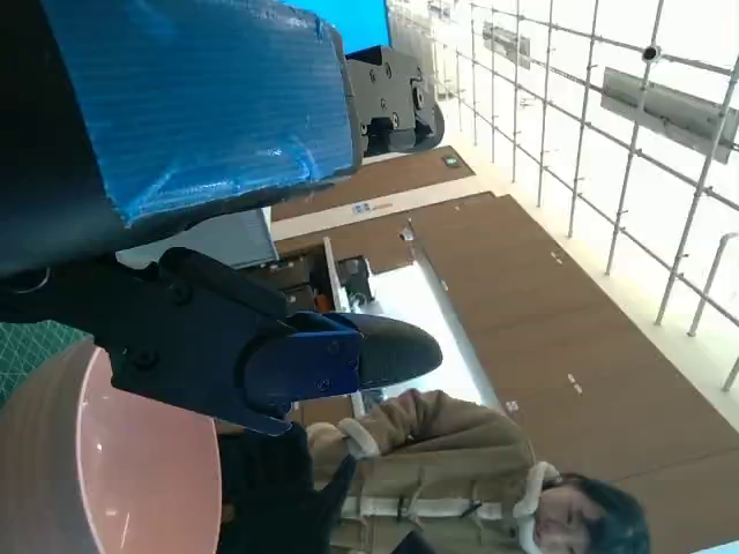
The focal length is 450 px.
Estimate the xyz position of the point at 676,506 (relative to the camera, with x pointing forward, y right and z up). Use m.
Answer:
(1.836, 1.261, -0.927)

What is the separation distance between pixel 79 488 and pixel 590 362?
260.7 cm

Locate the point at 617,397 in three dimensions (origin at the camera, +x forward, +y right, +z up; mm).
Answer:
(2252, 1249, -591)

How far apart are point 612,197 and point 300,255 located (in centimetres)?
243.4

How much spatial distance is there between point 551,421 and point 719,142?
172.0cm

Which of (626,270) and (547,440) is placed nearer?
(547,440)

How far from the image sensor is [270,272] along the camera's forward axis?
3759 mm

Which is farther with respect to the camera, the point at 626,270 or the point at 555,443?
the point at 626,270

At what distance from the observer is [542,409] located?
226.7cm

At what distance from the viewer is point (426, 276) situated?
10.744ft

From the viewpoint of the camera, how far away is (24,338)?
0.337 metres

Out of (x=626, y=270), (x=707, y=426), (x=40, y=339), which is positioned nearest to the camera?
(x=40, y=339)

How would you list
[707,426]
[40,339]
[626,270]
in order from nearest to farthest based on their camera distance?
1. [40,339]
2. [707,426]
3. [626,270]

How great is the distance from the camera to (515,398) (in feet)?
7.671

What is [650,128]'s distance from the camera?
9.013 feet

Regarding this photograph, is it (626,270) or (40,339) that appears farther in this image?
(626,270)

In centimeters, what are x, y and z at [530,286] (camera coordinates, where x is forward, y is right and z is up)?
(293.5, 105.5, -4.5)

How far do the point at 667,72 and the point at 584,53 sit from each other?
754mm

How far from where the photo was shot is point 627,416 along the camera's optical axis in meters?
2.169

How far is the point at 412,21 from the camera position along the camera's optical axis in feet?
15.760

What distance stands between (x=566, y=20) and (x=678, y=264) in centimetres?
194.4

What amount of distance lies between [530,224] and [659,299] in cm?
102.9

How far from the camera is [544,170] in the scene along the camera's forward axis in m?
3.879
